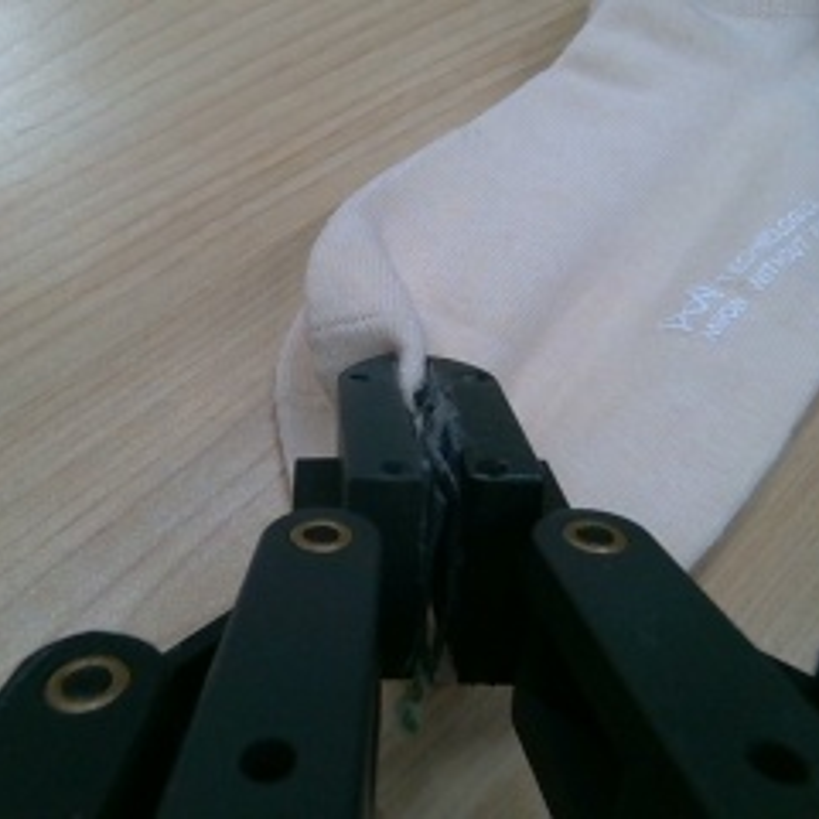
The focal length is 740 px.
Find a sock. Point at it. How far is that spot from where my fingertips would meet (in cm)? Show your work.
Where the fingertips would meet: at (401, 459), depth ≈ 11.4 cm
Sock: at (643, 243), depth ≈ 13.3 cm
Forward = object depth - fingertip depth = 13.3 - 11.4 = 1.9 cm
Right of the fingertips ≈ 4.5 cm
Down from the fingertips ≈ -3.7 cm
Distance = √(forward² + right² + down²) = √(1.9² + 4.5² + (-3.7)²) = 6.1 cm
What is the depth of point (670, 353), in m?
0.118
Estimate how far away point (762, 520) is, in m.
0.119
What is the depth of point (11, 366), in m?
0.121
